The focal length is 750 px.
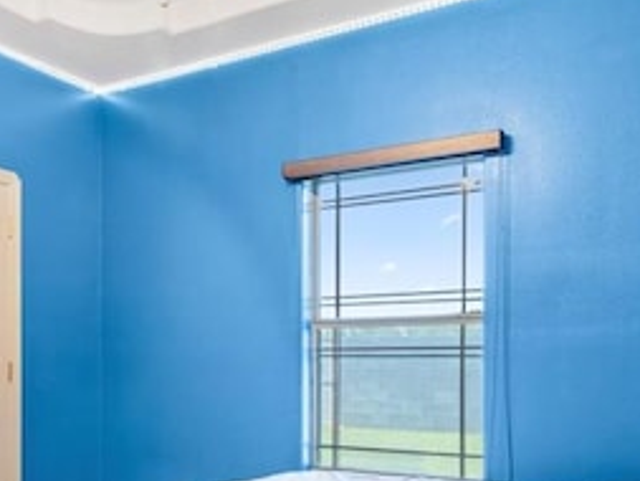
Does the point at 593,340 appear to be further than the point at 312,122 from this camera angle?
No

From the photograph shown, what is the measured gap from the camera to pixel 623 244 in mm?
3222

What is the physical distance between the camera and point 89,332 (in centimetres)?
426

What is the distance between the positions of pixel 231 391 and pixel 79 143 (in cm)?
172

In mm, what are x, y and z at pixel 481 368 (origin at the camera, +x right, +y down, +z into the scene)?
(709, 586, 3437)

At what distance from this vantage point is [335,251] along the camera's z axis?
3.87 metres

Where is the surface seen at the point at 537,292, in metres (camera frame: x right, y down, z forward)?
(0.90, 0.24, 3.34)

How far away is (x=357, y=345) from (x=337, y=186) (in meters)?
0.81

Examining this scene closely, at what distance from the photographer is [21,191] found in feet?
12.8

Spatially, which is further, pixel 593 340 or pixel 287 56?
pixel 287 56

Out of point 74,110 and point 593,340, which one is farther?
point 74,110

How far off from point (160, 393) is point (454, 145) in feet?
6.63

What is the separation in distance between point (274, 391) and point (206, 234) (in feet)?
3.10

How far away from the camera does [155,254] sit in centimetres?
422

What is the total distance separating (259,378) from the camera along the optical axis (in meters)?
3.84

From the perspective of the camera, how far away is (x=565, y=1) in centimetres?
346

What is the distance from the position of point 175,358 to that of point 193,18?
1.76 m

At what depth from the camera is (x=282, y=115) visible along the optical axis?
13.1 feet

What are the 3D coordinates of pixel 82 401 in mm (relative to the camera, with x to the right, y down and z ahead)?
(-1396, 935, 4149)

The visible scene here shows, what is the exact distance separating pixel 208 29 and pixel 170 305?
145 centimetres

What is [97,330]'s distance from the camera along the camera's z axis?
431cm
